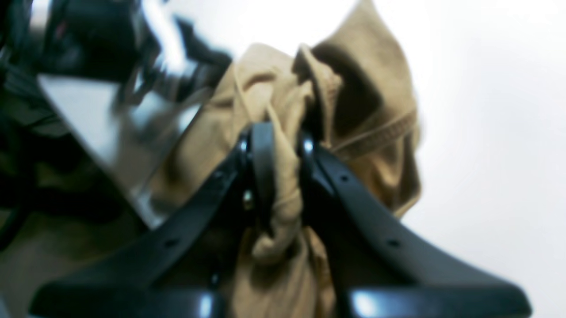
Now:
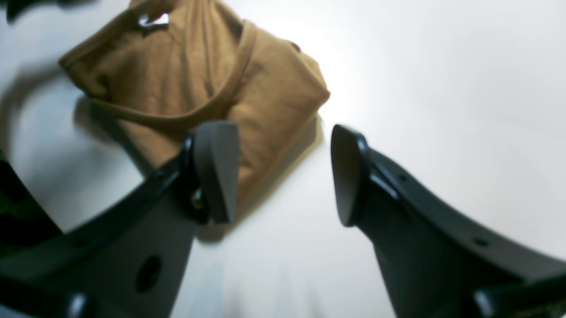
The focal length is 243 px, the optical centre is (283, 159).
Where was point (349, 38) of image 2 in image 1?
[435, 52]
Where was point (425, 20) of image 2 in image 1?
[520, 35]
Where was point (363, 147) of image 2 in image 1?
moved
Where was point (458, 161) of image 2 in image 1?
[546, 195]
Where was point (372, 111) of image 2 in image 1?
[456, 135]
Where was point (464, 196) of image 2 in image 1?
[549, 232]
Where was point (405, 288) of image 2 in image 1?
on the gripper
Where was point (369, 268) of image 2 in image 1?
hidden
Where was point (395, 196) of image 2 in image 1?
on the gripper
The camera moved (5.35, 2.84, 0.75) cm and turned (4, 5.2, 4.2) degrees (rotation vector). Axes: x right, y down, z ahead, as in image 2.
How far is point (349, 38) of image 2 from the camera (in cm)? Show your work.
Match in image 1: (435, 52)
Lens distortion: small
Without the rotation = (435, 52) rotated by (-4, -5.2, -4.2) degrees = (395, 67)
Parallax in x = 395 − 349 = 46 px
Pixels from centre = 395 − 283 = 112 px
Depth = (focal length × move right − pixels from centre × move ahead) / parallax = (243 × 5.35 − 112 × 0.75) / 46 = (1300.05 − 84) / 46 = 1216.05 / 46 = 26.4 cm
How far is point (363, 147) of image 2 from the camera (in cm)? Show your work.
Match in image 1: it moved, so can't triangulate
Depth by eye ≈ 8.3 cm
